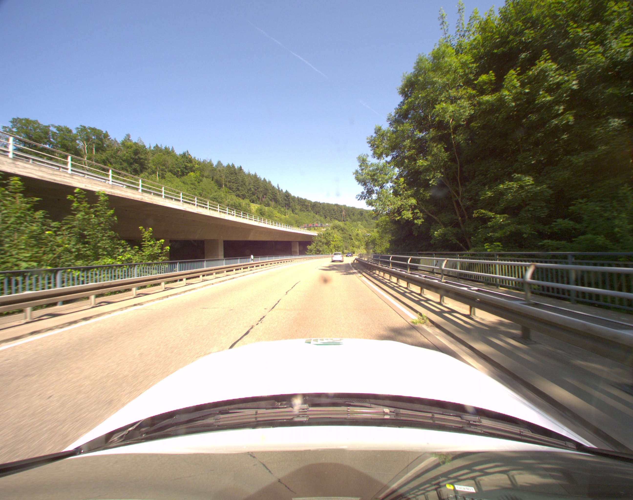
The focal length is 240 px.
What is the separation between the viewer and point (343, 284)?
37.3 ft

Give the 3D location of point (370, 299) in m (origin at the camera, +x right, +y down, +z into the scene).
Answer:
(1.58, 1.60, 7.54)

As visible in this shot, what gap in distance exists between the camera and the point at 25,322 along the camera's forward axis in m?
4.75

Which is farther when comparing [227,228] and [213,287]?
[227,228]

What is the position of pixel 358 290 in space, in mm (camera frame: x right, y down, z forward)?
(1497, 1647, 9338)

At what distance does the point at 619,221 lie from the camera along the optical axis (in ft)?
23.4

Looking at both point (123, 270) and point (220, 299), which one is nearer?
point (220, 299)

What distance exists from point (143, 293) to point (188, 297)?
6.23 feet

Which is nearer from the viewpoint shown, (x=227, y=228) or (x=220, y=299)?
(x=220, y=299)

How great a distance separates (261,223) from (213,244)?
9.43 metres

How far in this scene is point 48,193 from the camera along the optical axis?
14.7 m

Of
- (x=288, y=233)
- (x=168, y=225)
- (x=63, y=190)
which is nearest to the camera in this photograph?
(x=63, y=190)

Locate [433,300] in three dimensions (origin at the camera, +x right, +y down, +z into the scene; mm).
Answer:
(3239, 1481, 6793)

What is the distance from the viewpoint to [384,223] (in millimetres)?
32245

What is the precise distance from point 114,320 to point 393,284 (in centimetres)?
918

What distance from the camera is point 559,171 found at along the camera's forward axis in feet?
33.2

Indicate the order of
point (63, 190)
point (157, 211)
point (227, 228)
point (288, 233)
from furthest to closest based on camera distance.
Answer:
point (288, 233)
point (227, 228)
point (157, 211)
point (63, 190)

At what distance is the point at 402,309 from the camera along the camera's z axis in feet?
20.7

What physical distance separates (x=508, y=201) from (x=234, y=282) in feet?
44.8

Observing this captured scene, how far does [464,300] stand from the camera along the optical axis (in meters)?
4.68

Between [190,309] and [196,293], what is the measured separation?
2.78 m

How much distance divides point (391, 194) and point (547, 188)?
6.70 meters

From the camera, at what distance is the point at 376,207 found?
12677 mm
